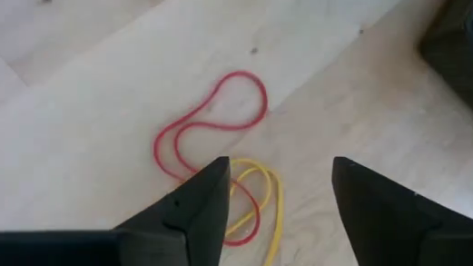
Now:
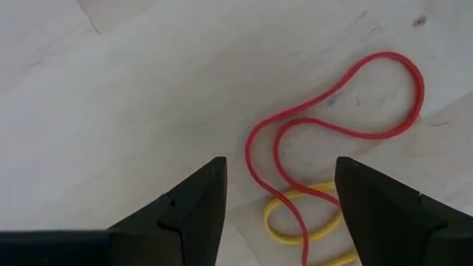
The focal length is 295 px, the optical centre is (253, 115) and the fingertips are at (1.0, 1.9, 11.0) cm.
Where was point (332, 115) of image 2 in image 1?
[211, 118]
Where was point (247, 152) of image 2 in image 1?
[155, 153]
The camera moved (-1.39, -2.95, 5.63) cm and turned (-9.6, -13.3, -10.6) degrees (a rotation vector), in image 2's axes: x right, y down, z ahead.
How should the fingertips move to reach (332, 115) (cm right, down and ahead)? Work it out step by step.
Same point in image 1: (211, 118)
Lens distortion: small
With the camera's turn undone = (211, 118) rotated by (9.6, 13.3, 10.6) degrees = (284, 67)
Shift in x = 284 − 332 = -48 px
Pixels from centre = 284 − 253 = 31 px
Depth = (focal length × move right − pixels from centre × move ahead) / shift = (295 × (-1.39) − 31 × 5.63) / (-48) = (-410.05 − 174.53) / (-48) = -584.58 / (-48) = 12.2 cm
Right of the camera = (x − centre x) × depth / focal length = (332 − 253) × 12.2 / 295 = 3.3 cm
Down from the camera = (y − centre y) × depth / focal length = (115 − 115) × 12.2 / 295 = 0.0 cm
Offset = (right, down, depth) − fingertips = (3.3, 0.0, 12.2) − (1.0, 1.9, 11.0) = (2.3, -1.9, 1.2) cm
Between the fingers? no
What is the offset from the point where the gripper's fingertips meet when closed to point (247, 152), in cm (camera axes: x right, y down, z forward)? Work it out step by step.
Same point in image 1: (155, 153)
Lens distortion: small
With the camera's turn undone = (155, 153) rotated by (9.6, 13.3, 10.6) degrees = (226, 91)
Shift in y = 91 − 152 = -61 px
Pixels from centre = 91 − 115 = -24 px
Depth = (focal length × move down − pixels from centre × move ahead) / shift = (295 × (-2.95) − (-24) × 5.63) / (-61) = (-870.25 − (-135.12)) / (-61) = -735.13 / (-61) = 12.1 cm
Right of the camera = (x − centre x) × depth / focal length = (247 − 253) × 12.1 / 295 = -0.2 cm
Down from the camera = (y − centre y) × depth / focal length = (152 − 115) × 12.1 / 295 = 1.5 cm
Offset = (right, down, depth) − fingertips = (-0.2, 1.5, 12.1) − (1.0, 1.9, 11.0) = (-1.2, -0.4, 1.1) cm
Between the fingers? maybe
